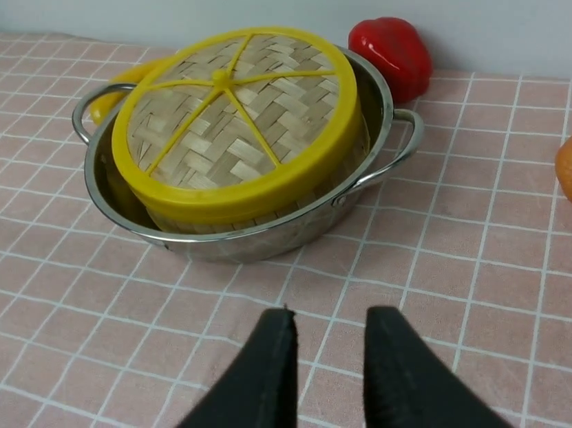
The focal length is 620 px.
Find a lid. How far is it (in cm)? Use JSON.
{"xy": [240, 117], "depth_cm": 51.4}
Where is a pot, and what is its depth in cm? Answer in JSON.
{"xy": [268, 240], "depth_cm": 48.3}
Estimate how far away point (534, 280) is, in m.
0.468
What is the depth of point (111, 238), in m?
0.591
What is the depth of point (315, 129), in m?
0.501
